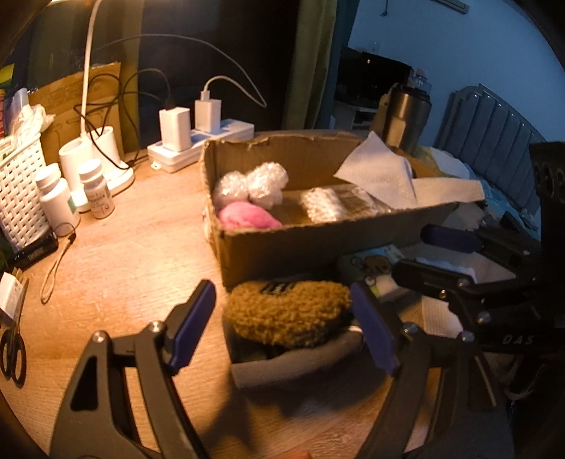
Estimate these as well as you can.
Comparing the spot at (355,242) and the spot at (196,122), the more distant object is the spot at (196,122).
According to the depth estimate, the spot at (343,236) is 14.1 cm from the camera.
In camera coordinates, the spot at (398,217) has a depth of 14.5 cm.
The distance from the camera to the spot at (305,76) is 73.2 cm.
